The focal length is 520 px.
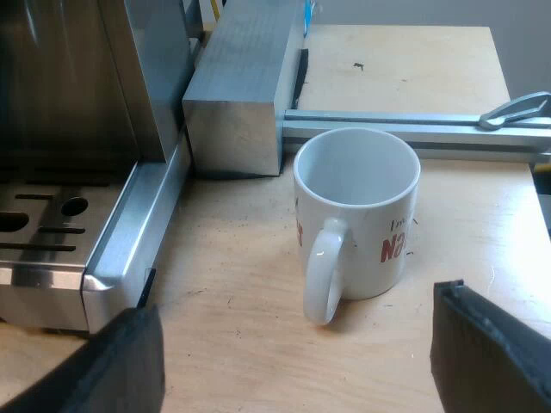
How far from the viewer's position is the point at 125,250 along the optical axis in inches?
13.95

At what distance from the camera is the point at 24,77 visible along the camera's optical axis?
0.38 meters

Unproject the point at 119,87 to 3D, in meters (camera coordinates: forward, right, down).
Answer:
(0.378, -0.117, -0.092)

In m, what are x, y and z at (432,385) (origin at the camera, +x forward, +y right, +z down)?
(0.329, 0.093, 0.105)

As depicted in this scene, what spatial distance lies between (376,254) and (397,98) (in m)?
0.27

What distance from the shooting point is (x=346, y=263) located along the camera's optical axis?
345 millimetres

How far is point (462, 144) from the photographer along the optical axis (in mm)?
469

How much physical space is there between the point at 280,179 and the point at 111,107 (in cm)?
15.7

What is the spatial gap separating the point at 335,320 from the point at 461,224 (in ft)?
0.46

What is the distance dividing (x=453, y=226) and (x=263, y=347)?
0.18 metres

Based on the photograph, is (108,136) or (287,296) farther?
(108,136)

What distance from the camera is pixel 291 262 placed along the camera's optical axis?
40.5 cm

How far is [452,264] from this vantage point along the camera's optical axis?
0.40 m

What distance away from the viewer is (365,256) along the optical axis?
34.2 centimetres

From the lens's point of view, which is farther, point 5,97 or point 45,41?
point 5,97

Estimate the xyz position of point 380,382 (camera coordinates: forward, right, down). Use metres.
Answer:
(0.332, 0.061, 0.105)

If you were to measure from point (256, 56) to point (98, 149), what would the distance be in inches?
6.44

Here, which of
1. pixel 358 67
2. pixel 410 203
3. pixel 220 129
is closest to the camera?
pixel 410 203

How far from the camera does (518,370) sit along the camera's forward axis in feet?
0.26

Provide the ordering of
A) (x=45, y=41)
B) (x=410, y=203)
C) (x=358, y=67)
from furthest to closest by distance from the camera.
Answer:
(x=358, y=67) > (x=45, y=41) > (x=410, y=203)

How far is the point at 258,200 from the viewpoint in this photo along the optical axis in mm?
455

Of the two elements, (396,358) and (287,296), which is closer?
(396,358)

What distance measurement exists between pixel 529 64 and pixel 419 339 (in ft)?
2.98
